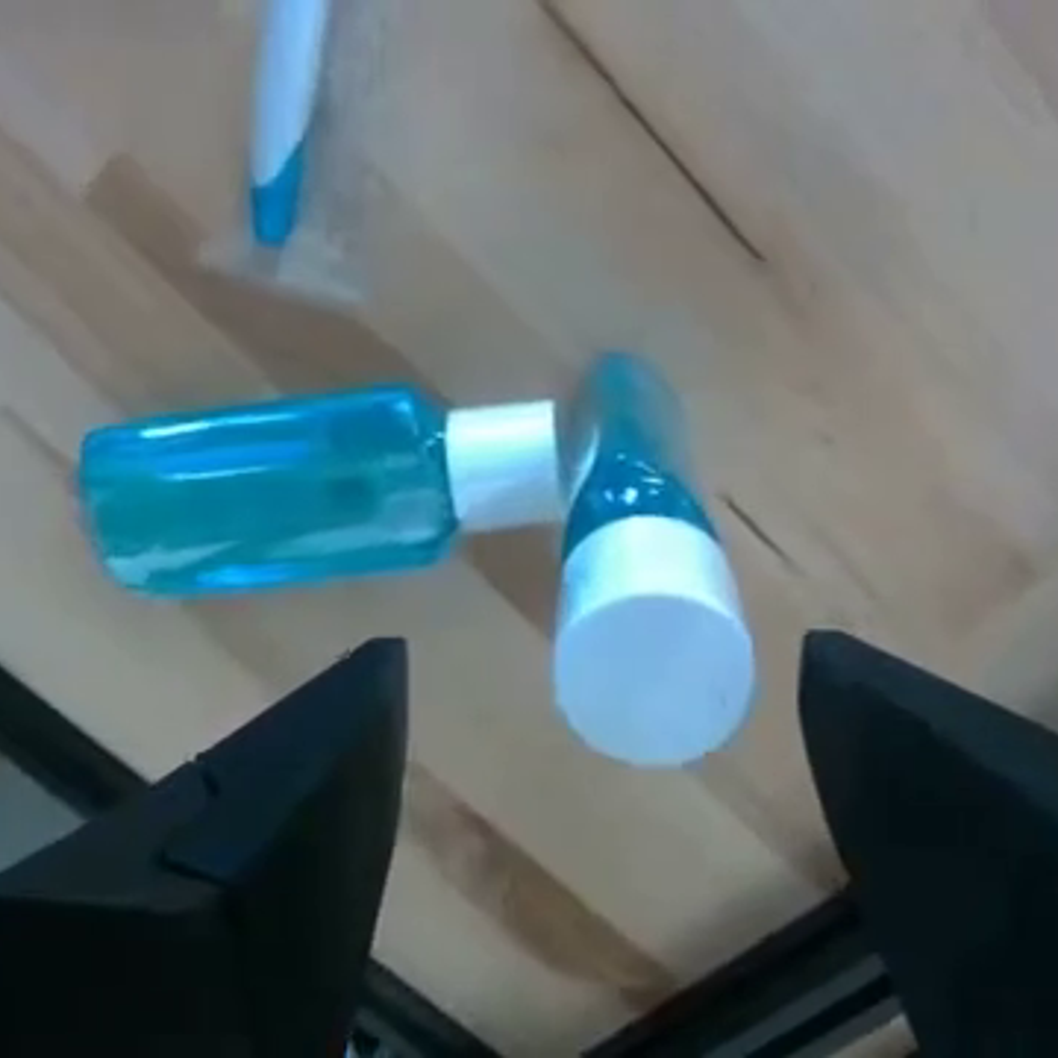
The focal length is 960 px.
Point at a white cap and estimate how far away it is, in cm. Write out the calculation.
Location: (650, 662)
Edge pixels: (653, 518), (653, 765)
Span in pixels = 765 - 518 = 247 px
Actual span ~ 3.1 cm
Distance = focal length * actual span / span in pixels = 960 * 3.1 / 247 = 12.0 cm
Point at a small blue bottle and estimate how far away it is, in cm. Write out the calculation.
Location: (280, 495)
Edge pixels: (91, 520), (553, 455)
Span in pixels = sqrt((553 - 91)**2 + (520 - 455)**2) = 467 px
Actual span ~ 9.1 cm
Distance = focal length * actual span / span in pixels = 960 * 9.1 / 467 = 18.7 cm
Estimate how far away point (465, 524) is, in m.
0.180
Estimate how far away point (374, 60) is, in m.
0.169
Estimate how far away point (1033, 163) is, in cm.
16.8
